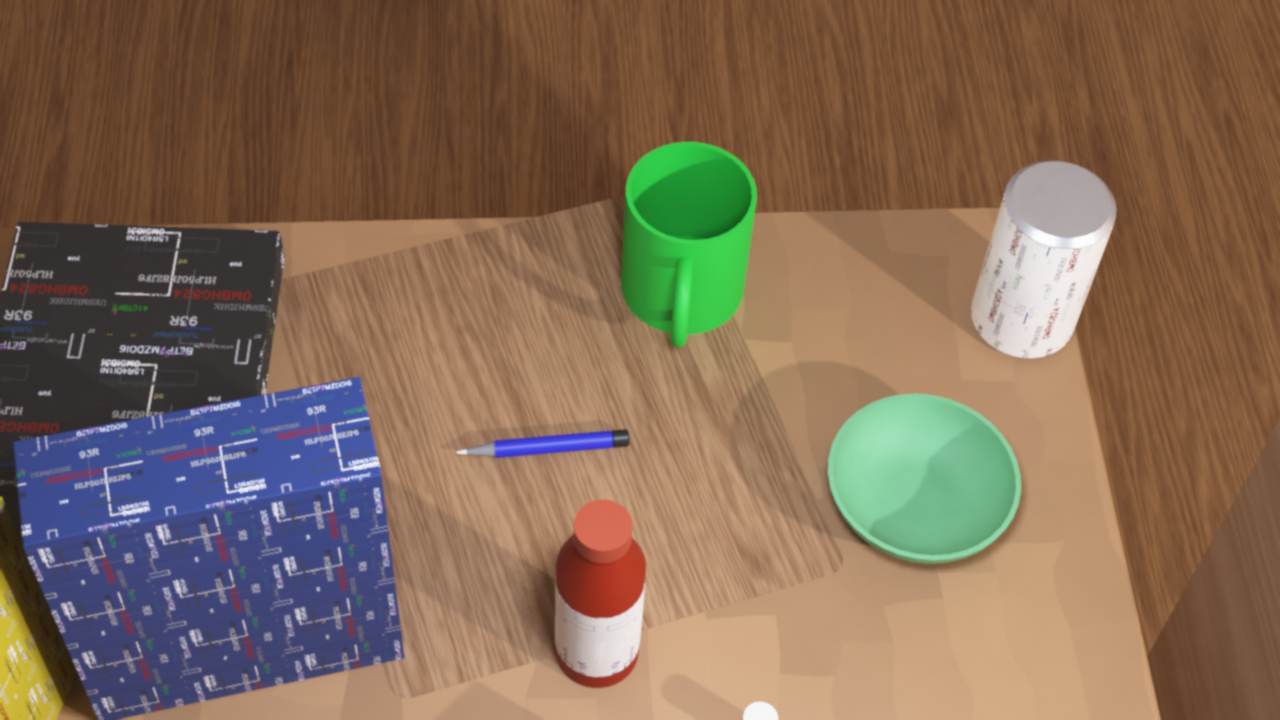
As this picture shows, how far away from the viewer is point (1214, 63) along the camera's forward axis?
270.8cm

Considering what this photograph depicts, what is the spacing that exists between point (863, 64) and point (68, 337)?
1638 mm

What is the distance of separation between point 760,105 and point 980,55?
1.029 feet

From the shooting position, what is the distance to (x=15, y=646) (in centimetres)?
102.9

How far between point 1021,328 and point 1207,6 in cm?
168.1

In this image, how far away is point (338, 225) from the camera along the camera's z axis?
4.305ft

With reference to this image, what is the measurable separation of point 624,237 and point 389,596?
0.956ft

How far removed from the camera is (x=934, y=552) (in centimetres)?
118.2

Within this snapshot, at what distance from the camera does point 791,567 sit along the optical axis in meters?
1.18

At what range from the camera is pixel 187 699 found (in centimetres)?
111.4

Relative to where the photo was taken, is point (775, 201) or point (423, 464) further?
point (775, 201)

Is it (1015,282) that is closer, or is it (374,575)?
(374,575)

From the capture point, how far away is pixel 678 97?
263.5 centimetres

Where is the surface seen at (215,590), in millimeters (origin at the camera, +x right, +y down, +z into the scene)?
(-215, 117, 1024)

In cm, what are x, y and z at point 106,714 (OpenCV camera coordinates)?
(-29.1, 19.3, 110.4)

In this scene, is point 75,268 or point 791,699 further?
point 75,268

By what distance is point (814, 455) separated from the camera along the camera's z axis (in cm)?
122.8
